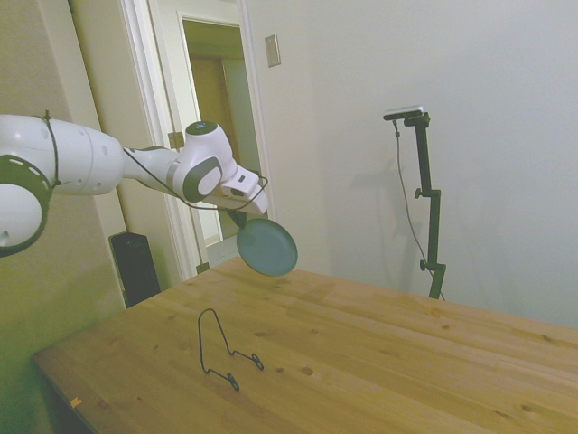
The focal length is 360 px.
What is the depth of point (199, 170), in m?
0.73
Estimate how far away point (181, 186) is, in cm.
72.0
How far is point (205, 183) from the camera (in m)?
0.74
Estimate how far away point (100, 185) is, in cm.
54.4
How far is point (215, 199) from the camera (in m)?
0.93
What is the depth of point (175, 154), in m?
0.76
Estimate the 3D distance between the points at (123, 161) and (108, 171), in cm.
3.5
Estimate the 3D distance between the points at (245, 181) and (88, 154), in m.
0.37
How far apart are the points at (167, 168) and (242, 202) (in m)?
0.21
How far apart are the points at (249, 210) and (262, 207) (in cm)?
4.0
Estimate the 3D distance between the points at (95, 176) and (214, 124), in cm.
30.1
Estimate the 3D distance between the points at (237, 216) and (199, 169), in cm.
26.2
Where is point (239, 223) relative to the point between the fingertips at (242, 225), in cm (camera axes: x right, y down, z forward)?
-0.4, -0.6, -2.5
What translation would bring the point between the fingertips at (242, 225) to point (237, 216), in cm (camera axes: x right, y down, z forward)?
-0.5, -2.6, -5.2
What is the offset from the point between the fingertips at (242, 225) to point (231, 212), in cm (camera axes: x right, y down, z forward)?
-2.2, -3.6, -5.3
